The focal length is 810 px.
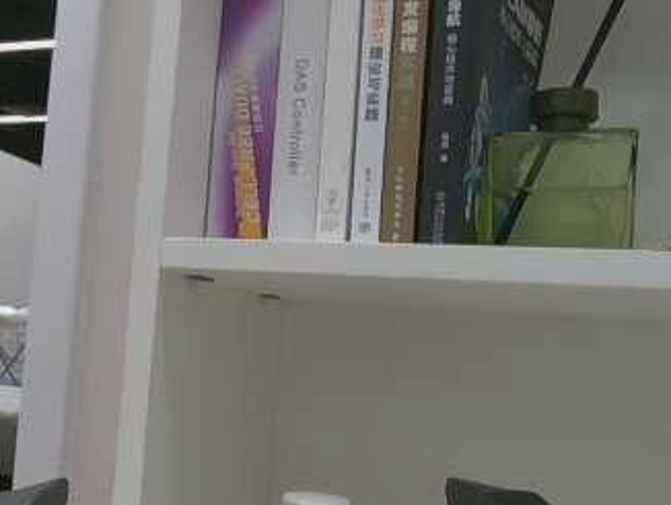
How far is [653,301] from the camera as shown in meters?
0.466

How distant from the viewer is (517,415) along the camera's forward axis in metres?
0.631

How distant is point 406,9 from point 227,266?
187 mm

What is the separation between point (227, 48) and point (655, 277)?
29.2cm

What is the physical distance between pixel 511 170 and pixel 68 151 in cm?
43.1

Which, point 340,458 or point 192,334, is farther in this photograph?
point 340,458

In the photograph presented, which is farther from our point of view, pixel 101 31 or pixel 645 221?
pixel 101 31

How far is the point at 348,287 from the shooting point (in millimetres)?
515

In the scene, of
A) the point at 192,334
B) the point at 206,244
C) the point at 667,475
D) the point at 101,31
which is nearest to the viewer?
the point at 206,244

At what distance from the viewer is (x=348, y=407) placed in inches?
26.02

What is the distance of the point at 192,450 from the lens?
20.09 inches

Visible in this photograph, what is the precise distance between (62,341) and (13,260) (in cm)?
453.9

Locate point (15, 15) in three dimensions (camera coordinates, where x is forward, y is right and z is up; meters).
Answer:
(6.398, -2.598, 1.933)

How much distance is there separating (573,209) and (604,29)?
0.120m

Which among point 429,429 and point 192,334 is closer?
point 192,334

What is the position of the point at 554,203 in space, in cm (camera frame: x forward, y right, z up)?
(52.4, 13.2, 3.0)

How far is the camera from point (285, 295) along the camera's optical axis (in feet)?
2.019

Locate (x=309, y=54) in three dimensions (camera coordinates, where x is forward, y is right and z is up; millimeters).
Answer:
(517, -18, 123)

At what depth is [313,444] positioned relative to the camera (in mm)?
664

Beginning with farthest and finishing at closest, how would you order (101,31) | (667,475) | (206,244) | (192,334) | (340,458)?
(101,31), (340,458), (667,475), (192,334), (206,244)

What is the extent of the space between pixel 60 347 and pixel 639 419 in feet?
1.609

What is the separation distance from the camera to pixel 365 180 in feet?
1.608

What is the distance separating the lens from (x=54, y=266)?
74.6 cm
